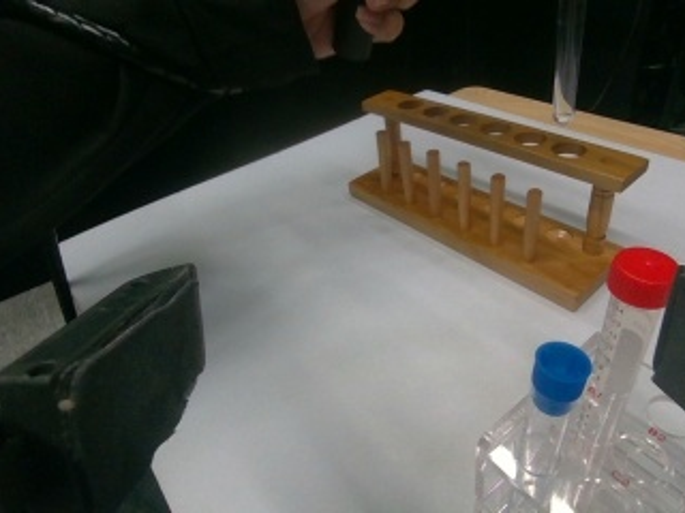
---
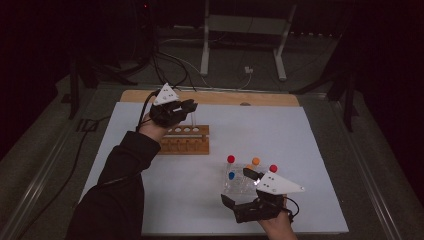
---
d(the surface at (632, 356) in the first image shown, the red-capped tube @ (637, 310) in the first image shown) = 24 millimetres
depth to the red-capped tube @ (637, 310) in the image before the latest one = 147 millimetres
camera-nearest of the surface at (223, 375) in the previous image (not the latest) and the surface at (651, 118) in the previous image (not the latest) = the surface at (223, 375) in the previous image (not the latest)
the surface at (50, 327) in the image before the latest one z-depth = 1385 millimetres
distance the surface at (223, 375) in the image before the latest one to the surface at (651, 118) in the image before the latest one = 1724 millimetres
